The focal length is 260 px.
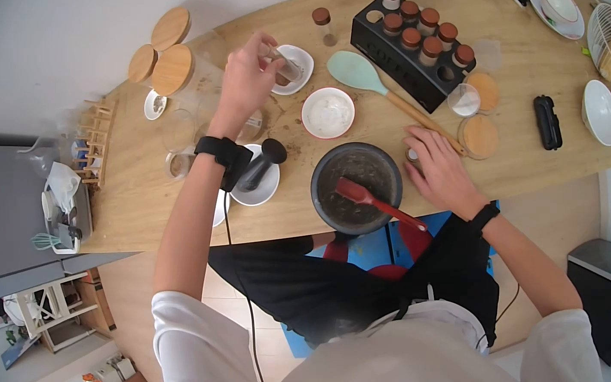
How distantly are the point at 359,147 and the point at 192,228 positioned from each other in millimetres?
252

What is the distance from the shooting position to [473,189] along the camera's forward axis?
15.06 inches

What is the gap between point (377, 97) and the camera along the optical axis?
1.457 feet

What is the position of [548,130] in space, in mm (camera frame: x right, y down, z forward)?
(483, -120, 349)

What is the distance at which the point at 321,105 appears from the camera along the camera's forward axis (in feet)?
1.51

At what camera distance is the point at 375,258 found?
3.247 feet

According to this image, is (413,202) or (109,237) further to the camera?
(109,237)

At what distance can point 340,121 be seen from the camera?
463 mm

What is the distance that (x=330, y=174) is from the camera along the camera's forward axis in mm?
415

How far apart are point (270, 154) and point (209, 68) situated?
28.0 centimetres

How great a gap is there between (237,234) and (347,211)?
228 millimetres

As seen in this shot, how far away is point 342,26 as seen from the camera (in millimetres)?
456

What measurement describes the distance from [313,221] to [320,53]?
1.088ft

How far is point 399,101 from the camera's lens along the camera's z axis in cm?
42.7

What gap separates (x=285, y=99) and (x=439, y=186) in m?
0.33

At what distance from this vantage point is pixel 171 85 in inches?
15.07

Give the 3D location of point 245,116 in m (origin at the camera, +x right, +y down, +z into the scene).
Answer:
(-0.079, -0.096, 0.330)

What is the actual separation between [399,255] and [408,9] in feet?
2.81

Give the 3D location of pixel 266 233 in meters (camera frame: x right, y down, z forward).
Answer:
(-0.075, 0.082, 0.506)
